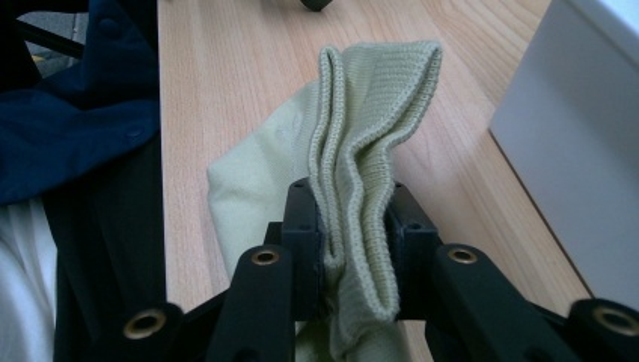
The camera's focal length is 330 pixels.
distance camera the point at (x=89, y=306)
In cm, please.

17.3

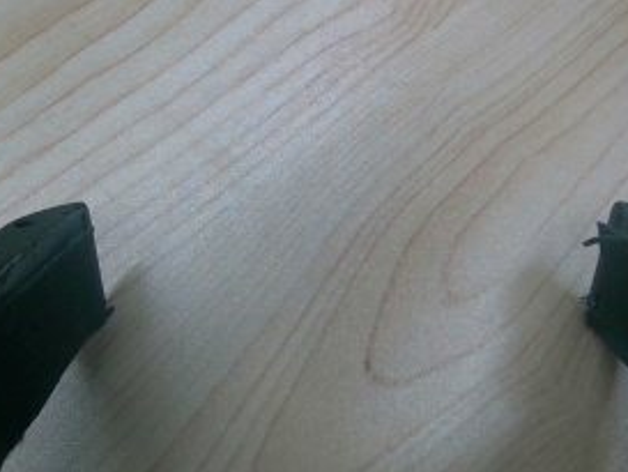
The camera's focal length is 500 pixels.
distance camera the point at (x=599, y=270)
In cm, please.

8.4

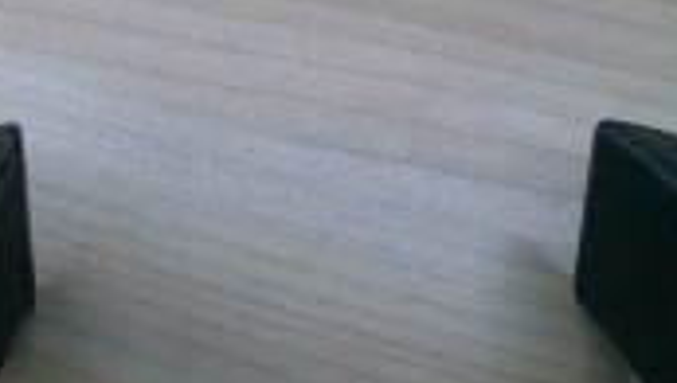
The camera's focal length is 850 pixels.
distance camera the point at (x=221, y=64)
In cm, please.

12.3

